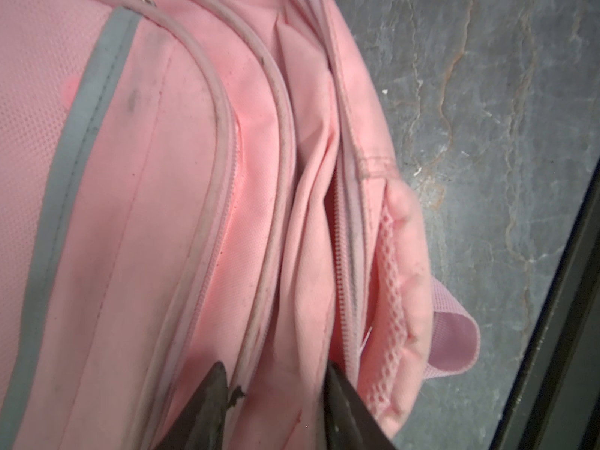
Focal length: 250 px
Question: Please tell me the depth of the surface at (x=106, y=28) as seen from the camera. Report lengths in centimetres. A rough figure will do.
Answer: 10 cm

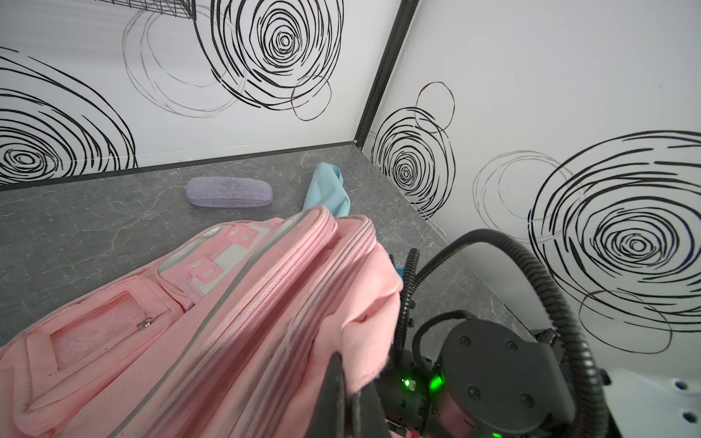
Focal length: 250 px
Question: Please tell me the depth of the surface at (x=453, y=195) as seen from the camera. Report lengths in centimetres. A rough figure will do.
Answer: 67 cm

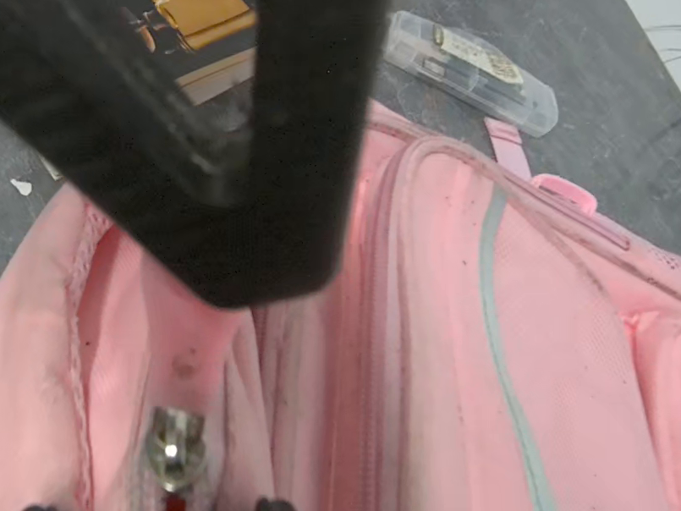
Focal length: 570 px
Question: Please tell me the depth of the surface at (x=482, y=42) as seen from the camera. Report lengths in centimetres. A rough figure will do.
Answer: 45 cm

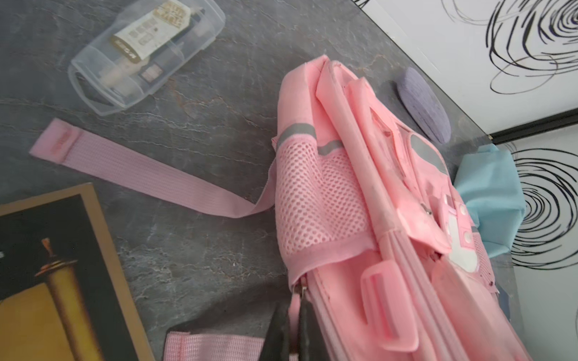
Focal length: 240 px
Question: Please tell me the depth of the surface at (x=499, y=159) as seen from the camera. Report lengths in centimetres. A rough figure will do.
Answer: 46 cm

